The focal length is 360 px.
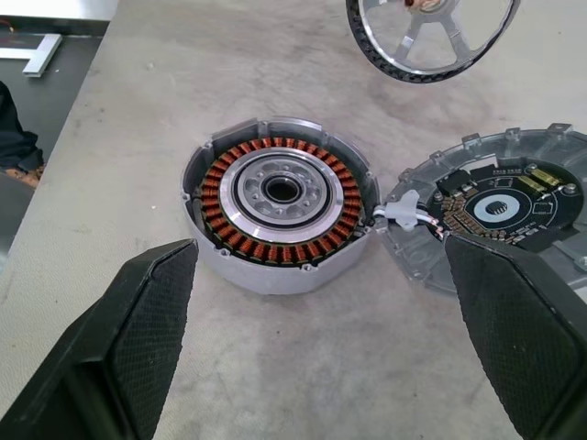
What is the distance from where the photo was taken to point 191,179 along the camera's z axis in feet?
0.581

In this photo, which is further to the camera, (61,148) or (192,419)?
(61,148)

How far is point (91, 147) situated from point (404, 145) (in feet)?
0.634

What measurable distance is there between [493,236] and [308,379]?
93 mm

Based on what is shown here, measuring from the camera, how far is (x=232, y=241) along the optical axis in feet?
0.514

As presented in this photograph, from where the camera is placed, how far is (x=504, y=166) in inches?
6.04

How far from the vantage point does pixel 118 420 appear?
6.1 centimetres

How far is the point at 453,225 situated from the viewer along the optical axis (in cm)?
14.6

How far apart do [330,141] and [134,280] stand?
0.145 metres

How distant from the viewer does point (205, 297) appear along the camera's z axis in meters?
0.168

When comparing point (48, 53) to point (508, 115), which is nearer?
point (508, 115)

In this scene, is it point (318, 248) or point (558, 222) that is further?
point (318, 248)

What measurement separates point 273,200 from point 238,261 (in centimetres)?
3.9

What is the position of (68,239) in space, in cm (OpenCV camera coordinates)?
(-11.2, 1.0, 18.0)

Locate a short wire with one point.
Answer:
(422, 216)

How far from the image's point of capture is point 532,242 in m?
0.124

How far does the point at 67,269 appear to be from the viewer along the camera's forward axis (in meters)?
0.171

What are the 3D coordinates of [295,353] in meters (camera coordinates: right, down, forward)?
(0.002, 0.057, 0.155)
